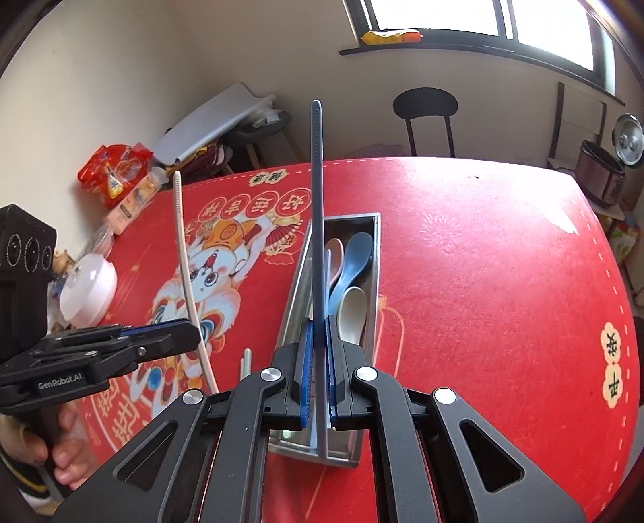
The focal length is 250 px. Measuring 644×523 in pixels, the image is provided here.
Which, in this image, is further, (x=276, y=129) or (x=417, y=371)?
(x=276, y=129)

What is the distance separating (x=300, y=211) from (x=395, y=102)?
0.625 metres

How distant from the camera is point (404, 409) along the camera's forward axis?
6.0 centimetres

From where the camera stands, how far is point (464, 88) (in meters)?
0.721

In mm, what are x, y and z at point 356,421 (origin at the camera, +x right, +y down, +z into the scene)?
(12, 48, 66)

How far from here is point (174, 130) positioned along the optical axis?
85.4 centimetres

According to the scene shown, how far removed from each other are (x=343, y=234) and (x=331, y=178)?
18.0cm

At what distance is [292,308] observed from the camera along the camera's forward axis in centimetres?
26.5

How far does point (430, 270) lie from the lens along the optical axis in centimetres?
28.5

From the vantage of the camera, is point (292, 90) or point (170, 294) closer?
point (170, 294)

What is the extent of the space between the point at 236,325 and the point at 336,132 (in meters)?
1.107

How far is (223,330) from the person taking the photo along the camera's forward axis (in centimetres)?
31.7

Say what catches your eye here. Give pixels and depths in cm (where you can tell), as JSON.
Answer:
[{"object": "black chair", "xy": [425, 107], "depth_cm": 68.1}, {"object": "blue-grey chopstick", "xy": [317, 193]}, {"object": "tray", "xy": [376, 274], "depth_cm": 25.6}, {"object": "rice cooker", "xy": [604, 177]}, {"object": "white lidded bowl", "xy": [89, 292]}]

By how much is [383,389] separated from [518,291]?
10.67 inches

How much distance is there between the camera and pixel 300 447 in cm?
18.4

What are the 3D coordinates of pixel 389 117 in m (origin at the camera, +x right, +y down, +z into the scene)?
(0.332, -0.693, 0.968)

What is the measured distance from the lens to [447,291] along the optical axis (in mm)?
262

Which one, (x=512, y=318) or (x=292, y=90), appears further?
(x=292, y=90)
